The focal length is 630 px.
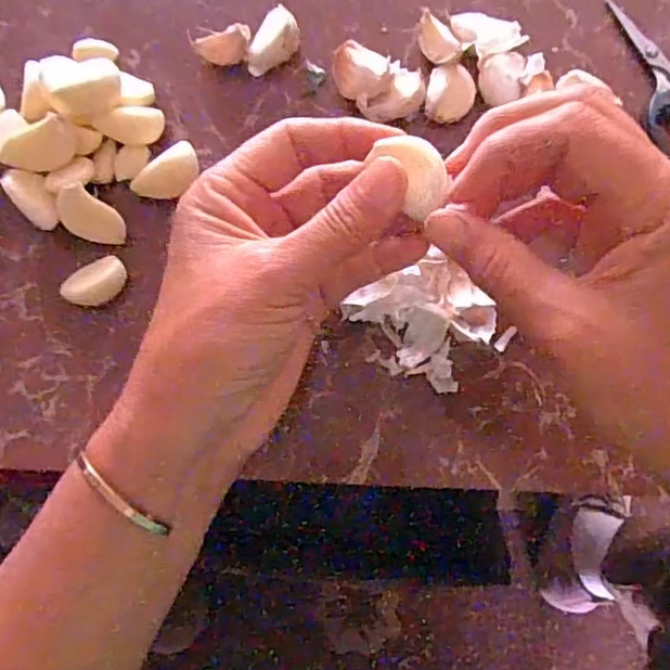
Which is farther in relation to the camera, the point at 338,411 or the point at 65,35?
the point at 65,35

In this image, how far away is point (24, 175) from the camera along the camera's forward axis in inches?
11.47

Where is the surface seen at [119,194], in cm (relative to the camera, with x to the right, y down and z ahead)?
(-10.2, -6.7, 30.9)

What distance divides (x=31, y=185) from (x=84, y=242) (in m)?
0.032

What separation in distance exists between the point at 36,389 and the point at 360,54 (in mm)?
220

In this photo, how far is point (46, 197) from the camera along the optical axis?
292 millimetres

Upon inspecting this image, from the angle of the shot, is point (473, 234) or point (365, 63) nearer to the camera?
point (473, 234)

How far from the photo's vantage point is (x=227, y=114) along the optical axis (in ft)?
1.070

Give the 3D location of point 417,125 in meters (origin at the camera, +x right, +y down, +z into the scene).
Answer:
(0.043, -0.109, 0.327)

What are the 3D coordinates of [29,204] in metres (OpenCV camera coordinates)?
(-0.136, -0.058, 0.290)

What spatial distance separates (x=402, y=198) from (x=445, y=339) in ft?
0.299

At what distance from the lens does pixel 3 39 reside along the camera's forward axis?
0.329m

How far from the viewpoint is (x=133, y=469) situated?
0.223 metres

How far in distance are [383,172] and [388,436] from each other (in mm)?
126

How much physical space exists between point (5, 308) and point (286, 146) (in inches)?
6.15

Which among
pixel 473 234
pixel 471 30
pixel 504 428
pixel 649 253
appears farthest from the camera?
pixel 471 30

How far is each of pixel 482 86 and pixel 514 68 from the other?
0.060 ft

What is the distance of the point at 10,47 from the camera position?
327 mm

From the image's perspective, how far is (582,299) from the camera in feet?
0.662

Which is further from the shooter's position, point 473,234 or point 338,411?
point 338,411

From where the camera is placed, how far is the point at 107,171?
1.008ft

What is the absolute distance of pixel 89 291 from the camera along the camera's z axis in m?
0.295

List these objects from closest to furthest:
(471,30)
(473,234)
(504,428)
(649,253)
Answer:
(649,253)
(473,234)
(504,428)
(471,30)
